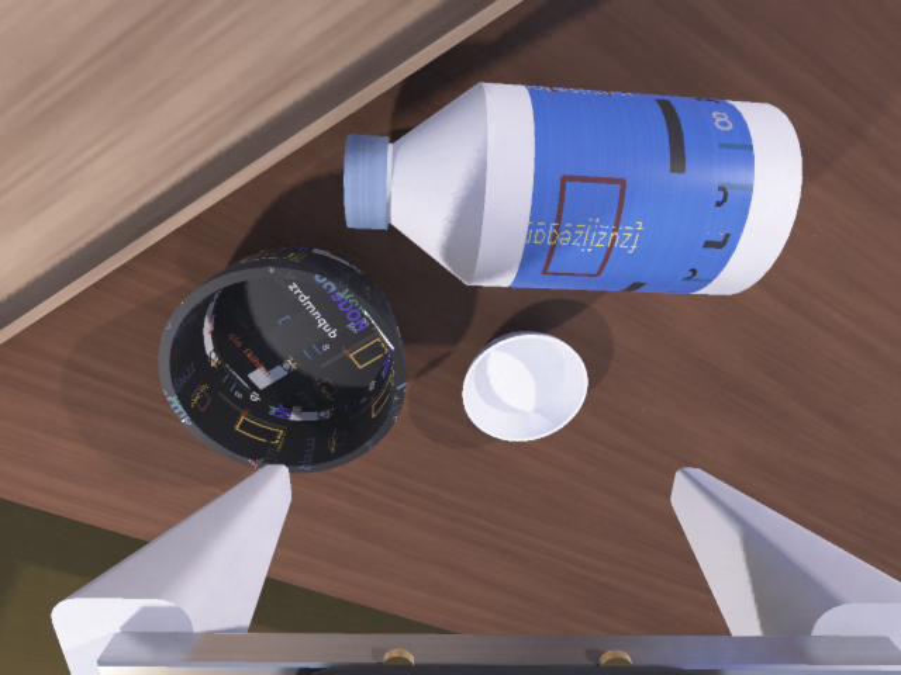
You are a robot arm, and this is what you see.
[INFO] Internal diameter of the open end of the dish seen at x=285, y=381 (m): 0.08
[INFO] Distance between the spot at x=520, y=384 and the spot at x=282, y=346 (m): 0.11
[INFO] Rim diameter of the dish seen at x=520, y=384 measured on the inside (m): 0.05
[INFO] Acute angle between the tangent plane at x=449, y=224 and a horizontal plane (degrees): 39
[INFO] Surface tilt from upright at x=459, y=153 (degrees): 43
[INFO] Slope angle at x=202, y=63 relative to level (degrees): 0
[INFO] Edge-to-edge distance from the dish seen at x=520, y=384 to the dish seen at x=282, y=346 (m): 0.03
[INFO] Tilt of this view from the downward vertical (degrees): 28
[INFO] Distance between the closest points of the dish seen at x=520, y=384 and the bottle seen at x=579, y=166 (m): 0.03
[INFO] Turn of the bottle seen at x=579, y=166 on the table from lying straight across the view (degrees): 4
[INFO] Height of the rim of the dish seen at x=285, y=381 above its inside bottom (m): 0.04
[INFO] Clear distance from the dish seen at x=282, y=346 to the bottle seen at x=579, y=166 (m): 0.02
